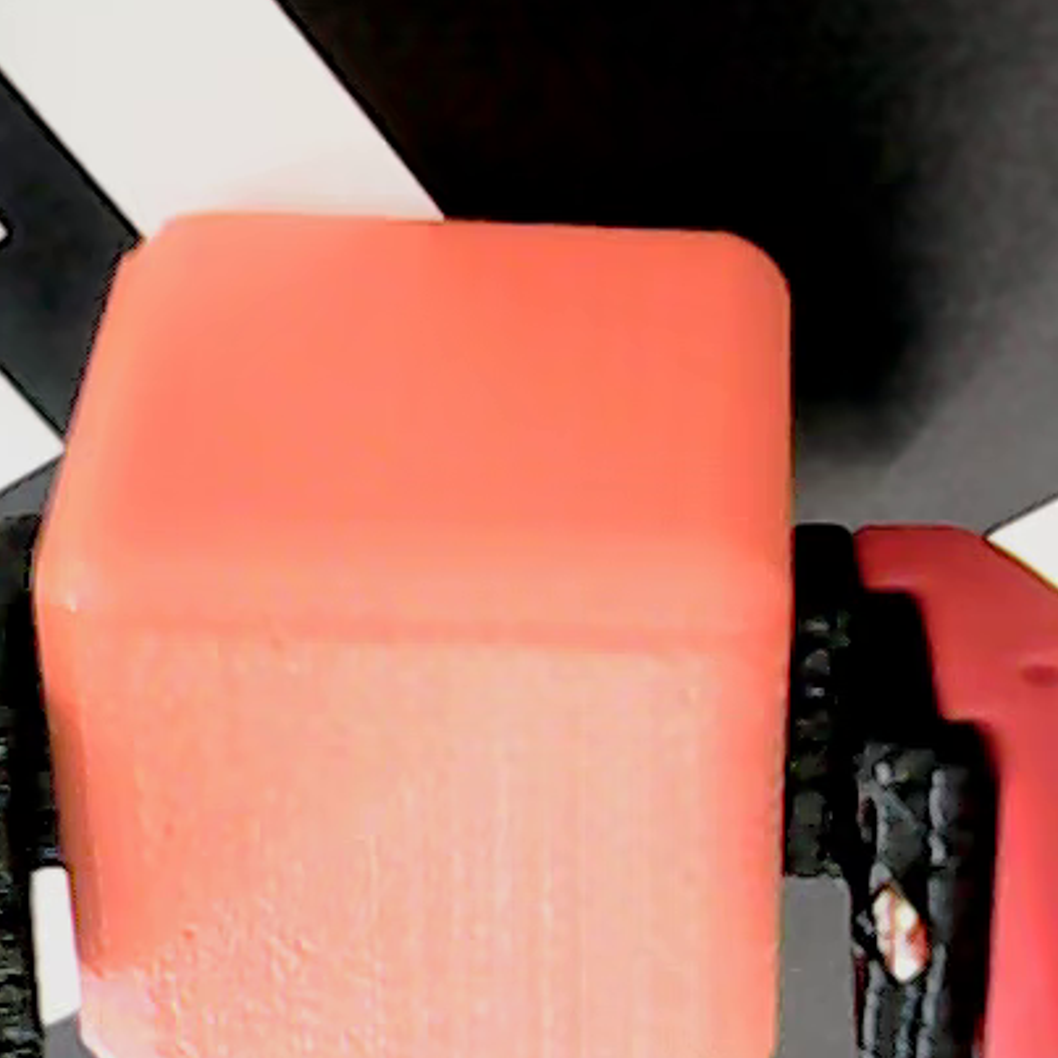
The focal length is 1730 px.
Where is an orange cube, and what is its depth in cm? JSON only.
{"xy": [416, 576], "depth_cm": 10.4}
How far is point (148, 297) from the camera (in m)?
0.117
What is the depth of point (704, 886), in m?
0.113
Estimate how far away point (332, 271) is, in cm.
12.0
